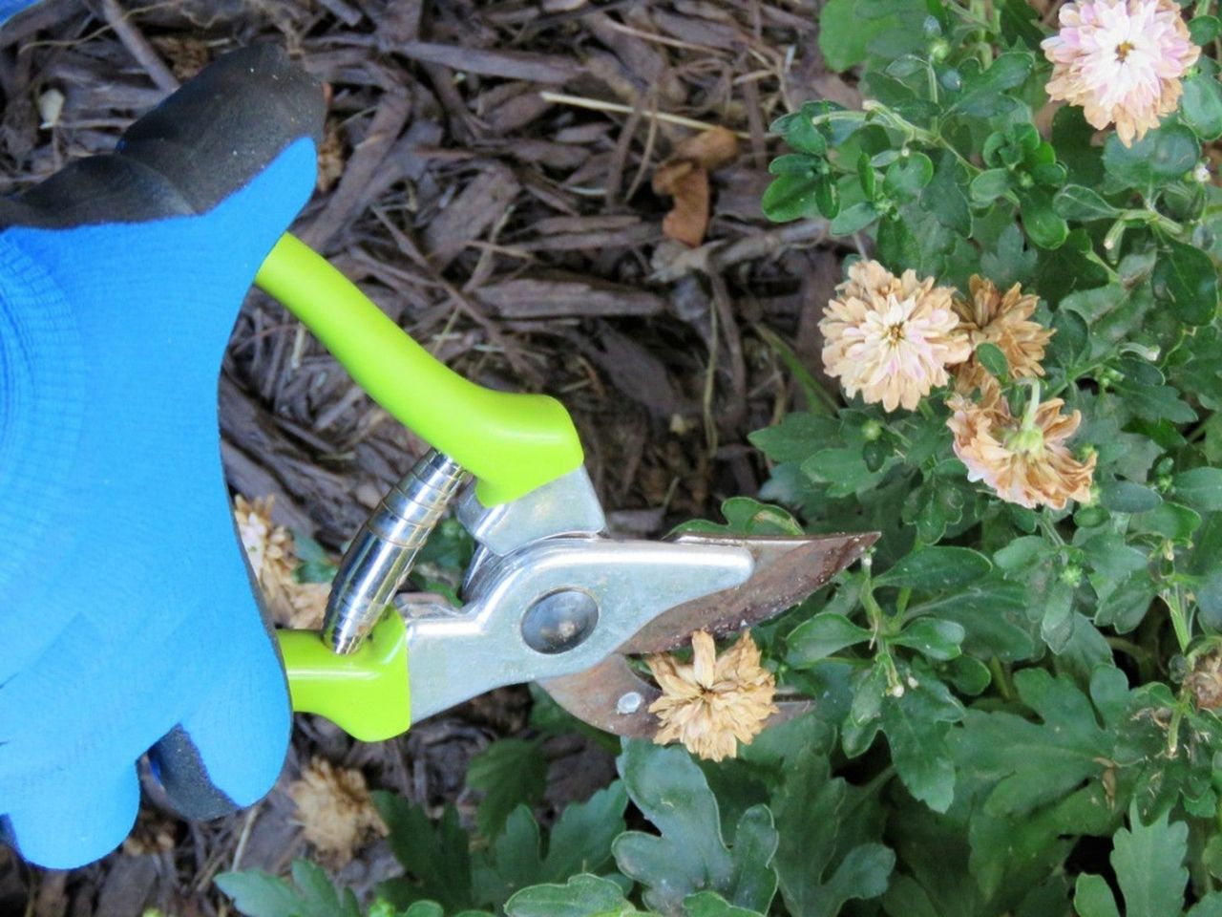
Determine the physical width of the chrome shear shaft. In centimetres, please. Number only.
1.3
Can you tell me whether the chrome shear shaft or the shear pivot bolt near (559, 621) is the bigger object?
chrome shear shaft
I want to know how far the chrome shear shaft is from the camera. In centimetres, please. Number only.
39.8
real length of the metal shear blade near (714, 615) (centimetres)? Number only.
7.9
